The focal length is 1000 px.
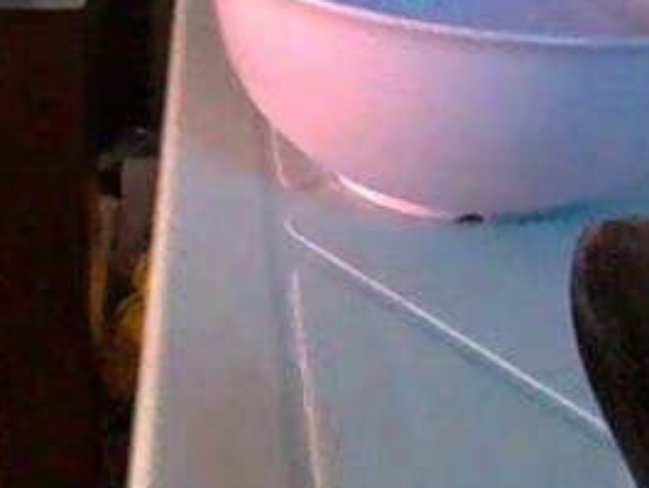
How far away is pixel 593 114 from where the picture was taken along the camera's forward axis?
0.215 m

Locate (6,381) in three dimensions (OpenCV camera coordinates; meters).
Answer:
(-0.185, 0.080, 0.565)

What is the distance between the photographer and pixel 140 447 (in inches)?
7.46

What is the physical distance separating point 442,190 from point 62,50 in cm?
25.4

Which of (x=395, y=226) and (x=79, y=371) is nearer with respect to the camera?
(x=395, y=226)

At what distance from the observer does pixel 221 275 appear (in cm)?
23.4

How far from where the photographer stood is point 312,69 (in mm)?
227

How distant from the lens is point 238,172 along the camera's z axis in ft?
0.904

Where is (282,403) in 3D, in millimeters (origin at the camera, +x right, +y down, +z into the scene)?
(-9, 31, 199)

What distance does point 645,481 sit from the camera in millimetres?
95

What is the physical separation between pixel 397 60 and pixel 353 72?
0.041 feet

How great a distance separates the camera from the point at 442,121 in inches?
8.66

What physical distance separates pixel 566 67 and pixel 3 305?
15.99 inches

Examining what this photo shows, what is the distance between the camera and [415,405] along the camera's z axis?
202 millimetres

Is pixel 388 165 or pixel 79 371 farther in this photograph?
pixel 79 371

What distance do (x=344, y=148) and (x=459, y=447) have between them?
8.1 cm

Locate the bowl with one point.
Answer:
(483, 35)

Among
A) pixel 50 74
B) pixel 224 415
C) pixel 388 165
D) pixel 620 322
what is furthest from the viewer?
pixel 50 74
